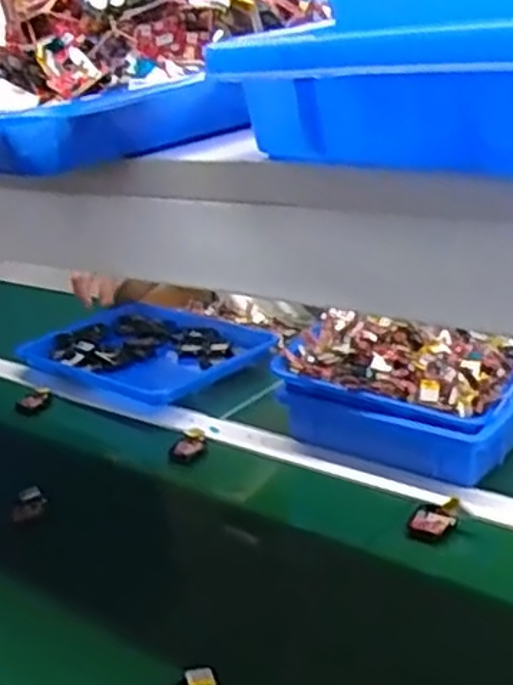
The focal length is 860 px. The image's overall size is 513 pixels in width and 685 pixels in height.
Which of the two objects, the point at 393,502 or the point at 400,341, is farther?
the point at 400,341

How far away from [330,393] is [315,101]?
624 millimetres

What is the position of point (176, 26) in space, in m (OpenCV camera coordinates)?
(-0.036, -0.143, 0.390)

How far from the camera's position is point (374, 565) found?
2.574ft

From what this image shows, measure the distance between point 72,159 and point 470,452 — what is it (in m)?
0.588

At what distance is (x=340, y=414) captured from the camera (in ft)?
3.010

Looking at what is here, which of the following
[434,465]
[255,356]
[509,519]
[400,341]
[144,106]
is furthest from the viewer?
[255,356]

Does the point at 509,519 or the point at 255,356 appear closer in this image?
the point at 509,519

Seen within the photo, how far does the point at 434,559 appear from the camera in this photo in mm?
769

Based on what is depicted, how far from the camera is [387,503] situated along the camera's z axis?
2.691ft

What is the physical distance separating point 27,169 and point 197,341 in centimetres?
85.8

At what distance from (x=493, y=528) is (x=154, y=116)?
1.799 ft

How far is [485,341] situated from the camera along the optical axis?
0.967 metres

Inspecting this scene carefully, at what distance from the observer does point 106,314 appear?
4.328 feet

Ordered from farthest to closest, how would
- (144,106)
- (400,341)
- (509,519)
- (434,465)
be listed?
(400,341) → (434,465) → (509,519) → (144,106)

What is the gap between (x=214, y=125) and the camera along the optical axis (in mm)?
382

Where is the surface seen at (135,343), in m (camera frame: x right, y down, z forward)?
(-0.169, 0.001, 1.193)

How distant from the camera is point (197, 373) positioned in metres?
1.110

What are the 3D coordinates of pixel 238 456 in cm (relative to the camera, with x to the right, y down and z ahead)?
(-2.7, 16.6, 125.8)

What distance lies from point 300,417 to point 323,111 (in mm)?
678

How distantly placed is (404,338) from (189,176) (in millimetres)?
630

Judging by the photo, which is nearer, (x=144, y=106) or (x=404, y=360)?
(x=144, y=106)

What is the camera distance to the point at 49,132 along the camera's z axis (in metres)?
0.318
